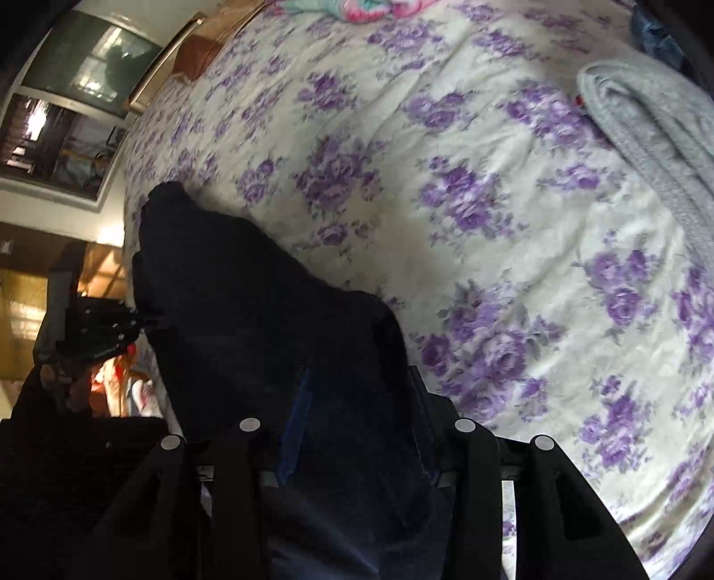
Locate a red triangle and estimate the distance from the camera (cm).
Not in the image.

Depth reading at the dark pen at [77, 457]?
Not found.

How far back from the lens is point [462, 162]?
Around 13 centimetres.

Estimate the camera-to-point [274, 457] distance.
Around 7 centimetres.

